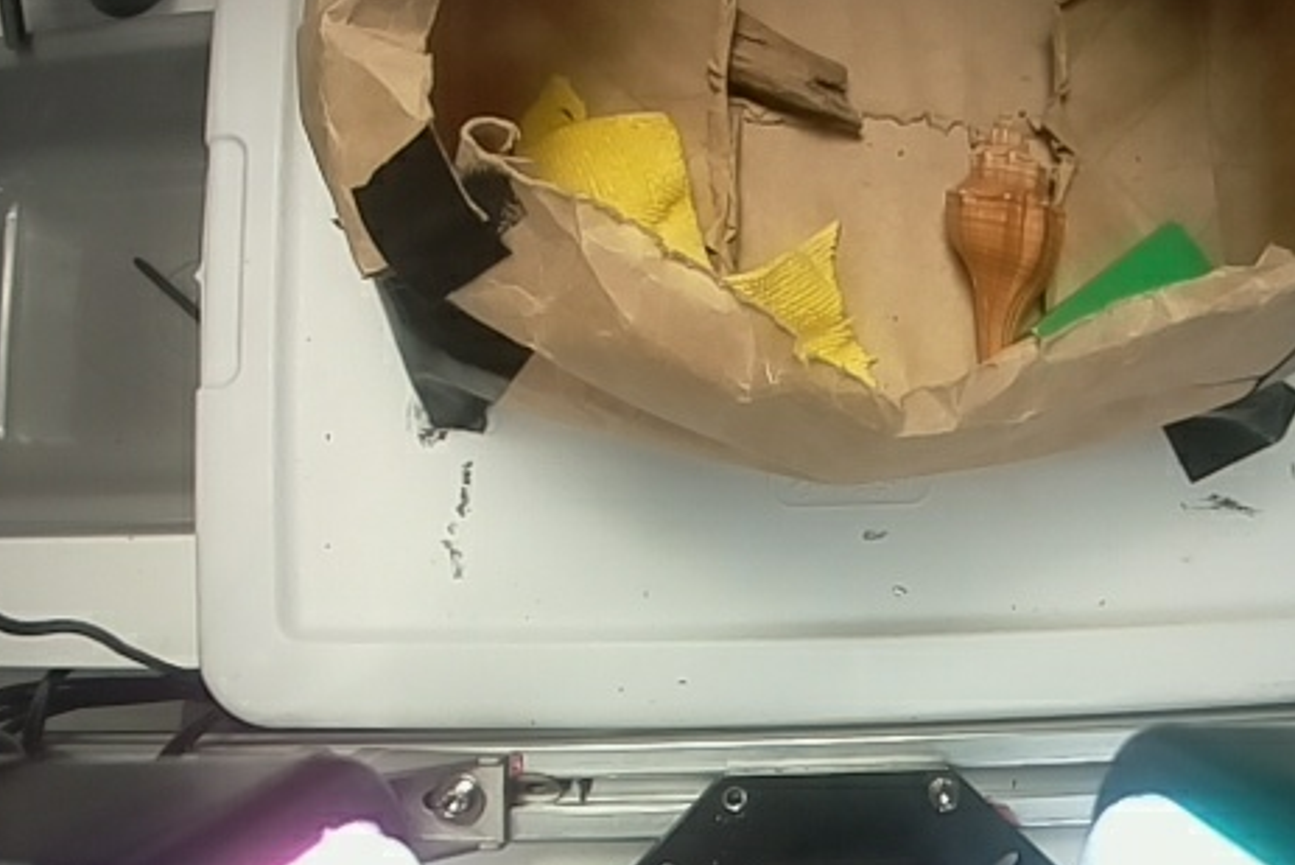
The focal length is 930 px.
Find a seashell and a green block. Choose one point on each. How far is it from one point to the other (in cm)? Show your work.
Seashell: at (997, 216), depth ≈ 27.6 cm
Green block: at (1150, 258), depth ≈ 28.3 cm
Difference in the image plane ≈ 5.2 cm
Depth difference = 28.3 - 27.6 = 0.7 cm
Total distance = √(difference in the image plane² + depth difference²) = √(5.2² + 0.7²) = 5.2 cm
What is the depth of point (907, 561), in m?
0.288
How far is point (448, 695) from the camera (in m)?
0.284
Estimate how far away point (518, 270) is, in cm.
17.8
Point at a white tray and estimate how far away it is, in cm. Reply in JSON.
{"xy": [518, 575], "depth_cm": 28.8}
